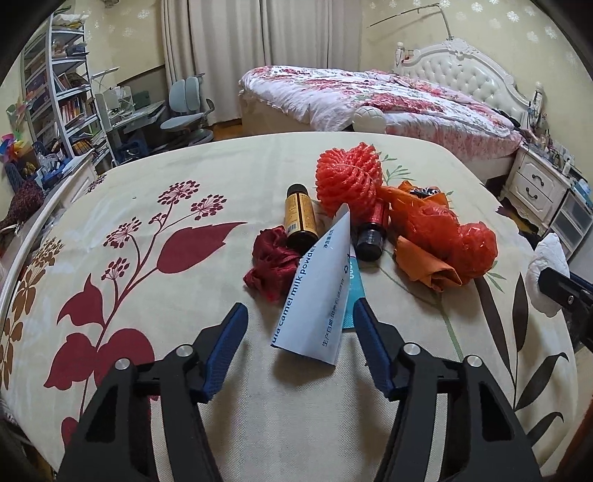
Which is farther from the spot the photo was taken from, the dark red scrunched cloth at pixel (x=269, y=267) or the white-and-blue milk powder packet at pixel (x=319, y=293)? Ranking the dark red scrunched cloth at pixel (x=269, y=267) and the white-and-blue milk powder packet at pixel (x=319, y=293) by depth, the farther comes out as the dark red scrunched cloth.
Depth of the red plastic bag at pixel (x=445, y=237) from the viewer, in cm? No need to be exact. The estimated depth of the red plastic bag at pixel (x=445, y=237) from the camera is 13 cm.
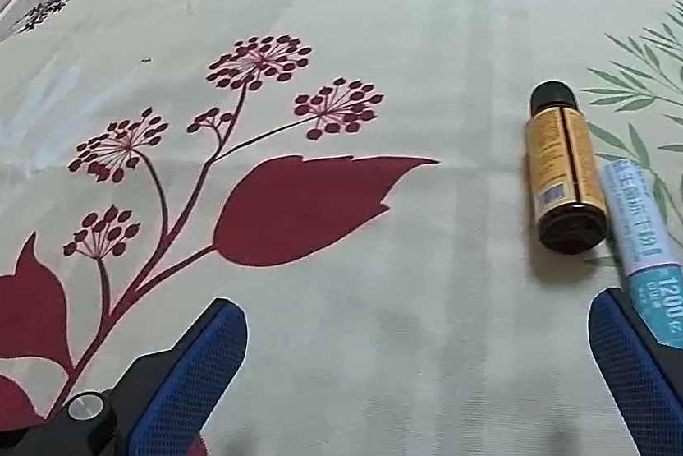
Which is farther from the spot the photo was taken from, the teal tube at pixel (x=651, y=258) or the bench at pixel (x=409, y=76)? Ranking the teal tube at pixel (x=651, y=258) and the bench at pixel (x=409, y=76) by depth, the farther comes out as the bench.
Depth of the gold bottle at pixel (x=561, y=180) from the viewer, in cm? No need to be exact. The estimated depth of the gold bottle at pixel (x=561, y=180) from the camera is 16 cm.
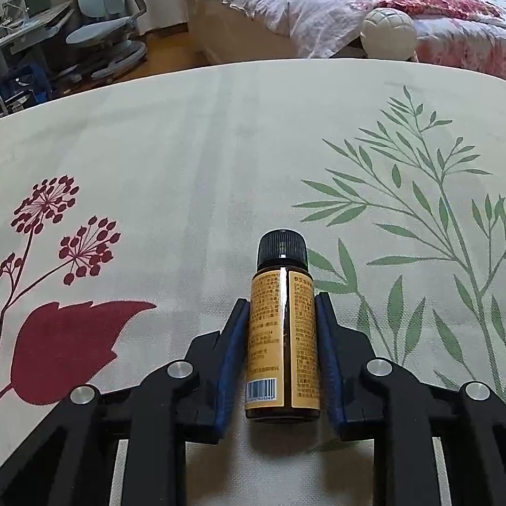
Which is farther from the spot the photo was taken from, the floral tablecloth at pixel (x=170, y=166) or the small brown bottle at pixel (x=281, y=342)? Ranking the floral tablecloth at pixel (x=170, y=166) and the small brown bottle at pixel (x=281, y=342) by depth, the farther comes out as the floral tablecloth.
